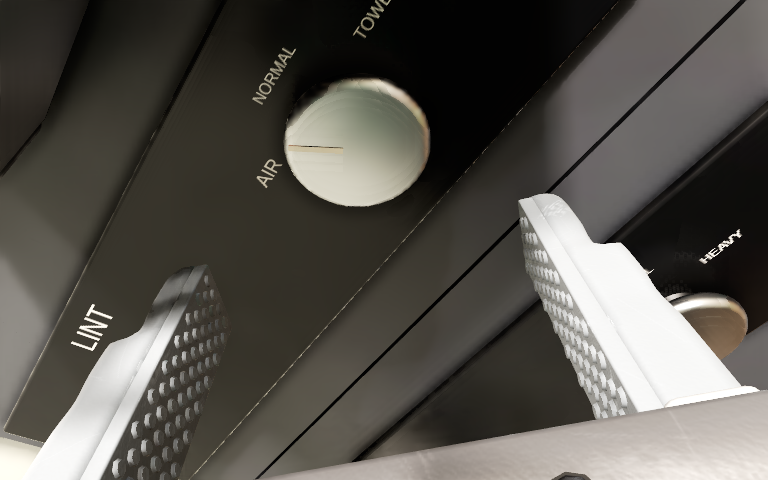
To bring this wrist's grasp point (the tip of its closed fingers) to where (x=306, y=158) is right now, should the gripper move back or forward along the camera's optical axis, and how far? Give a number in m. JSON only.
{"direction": "forward", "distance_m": 0.056}

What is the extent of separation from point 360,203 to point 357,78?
1.90 inches

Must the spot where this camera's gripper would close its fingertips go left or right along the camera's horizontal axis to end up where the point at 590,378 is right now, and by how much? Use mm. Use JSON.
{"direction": "right", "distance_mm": 40}

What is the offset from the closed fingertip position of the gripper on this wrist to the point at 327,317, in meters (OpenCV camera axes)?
(-0.023, 0.031, 0.136)

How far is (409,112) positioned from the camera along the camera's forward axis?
0.655 ft

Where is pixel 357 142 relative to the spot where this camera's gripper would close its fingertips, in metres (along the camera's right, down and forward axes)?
(-0.005, -0.040, 0.053)

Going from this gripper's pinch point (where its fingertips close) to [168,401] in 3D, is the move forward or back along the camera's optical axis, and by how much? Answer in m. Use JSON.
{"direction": "back", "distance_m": 0.036}

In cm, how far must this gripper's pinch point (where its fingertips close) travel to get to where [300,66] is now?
9.1

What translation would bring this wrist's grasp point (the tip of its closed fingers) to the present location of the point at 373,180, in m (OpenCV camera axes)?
(0.000, -0.028, 0.064)

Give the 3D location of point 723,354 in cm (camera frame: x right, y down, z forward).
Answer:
(16.5, 5.6, 28.9)

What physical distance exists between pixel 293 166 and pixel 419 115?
0.05 meters

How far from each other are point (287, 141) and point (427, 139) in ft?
0.16

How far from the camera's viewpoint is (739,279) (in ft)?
0.94

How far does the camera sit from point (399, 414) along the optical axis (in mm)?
351

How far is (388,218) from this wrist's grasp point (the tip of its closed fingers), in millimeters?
101

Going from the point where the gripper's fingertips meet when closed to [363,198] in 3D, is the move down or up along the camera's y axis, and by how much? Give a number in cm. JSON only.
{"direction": "up", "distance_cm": 2.2}

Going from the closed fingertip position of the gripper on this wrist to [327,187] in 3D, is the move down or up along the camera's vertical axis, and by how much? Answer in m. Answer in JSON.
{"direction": "up", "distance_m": 0.026}

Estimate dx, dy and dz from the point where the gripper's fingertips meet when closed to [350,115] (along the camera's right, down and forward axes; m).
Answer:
(-0.007, -0.048, 0.047)

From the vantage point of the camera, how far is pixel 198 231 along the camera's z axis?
0.25m

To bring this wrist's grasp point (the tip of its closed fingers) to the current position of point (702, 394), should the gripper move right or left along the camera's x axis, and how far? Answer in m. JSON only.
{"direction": "right", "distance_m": 0.045}
